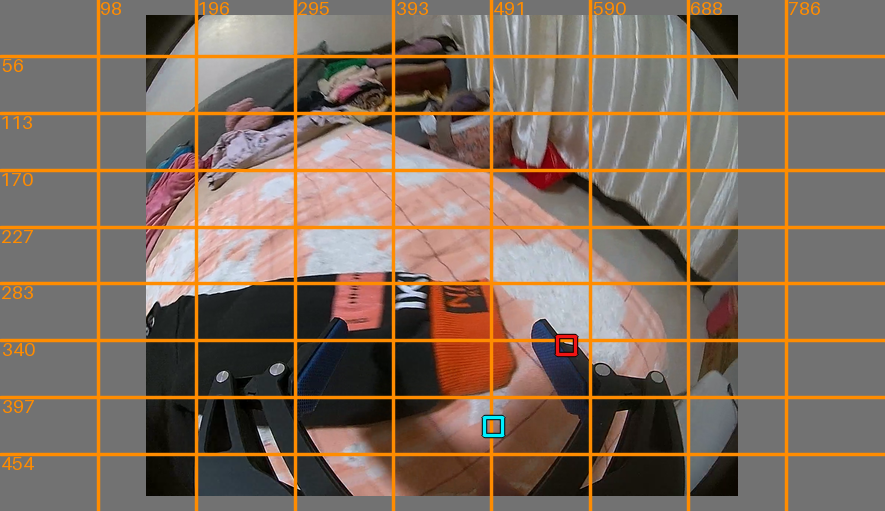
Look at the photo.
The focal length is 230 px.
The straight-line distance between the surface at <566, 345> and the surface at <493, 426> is 7.4 cm.
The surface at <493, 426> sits 10.8 cm from the camera.
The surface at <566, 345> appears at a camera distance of 8.1 cm.
